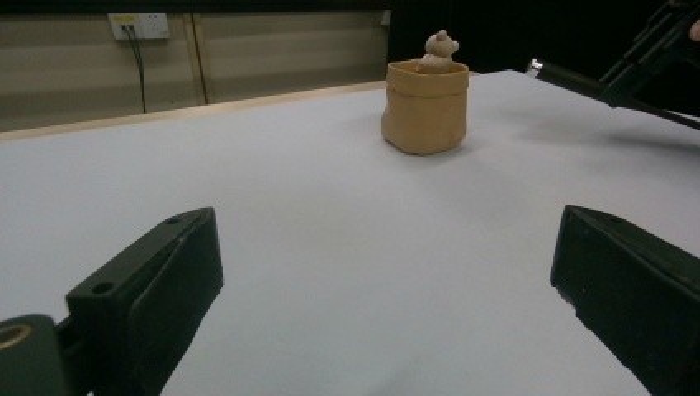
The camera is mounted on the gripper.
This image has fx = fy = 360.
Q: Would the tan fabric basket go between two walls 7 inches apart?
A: Yep.
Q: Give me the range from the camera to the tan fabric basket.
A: ~12.8 inches.
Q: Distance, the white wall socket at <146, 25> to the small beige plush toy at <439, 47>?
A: ~49.8 inches.
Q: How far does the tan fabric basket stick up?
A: ~3.0 inches.
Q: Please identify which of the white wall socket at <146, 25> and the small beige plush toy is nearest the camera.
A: The small beige plush toy.
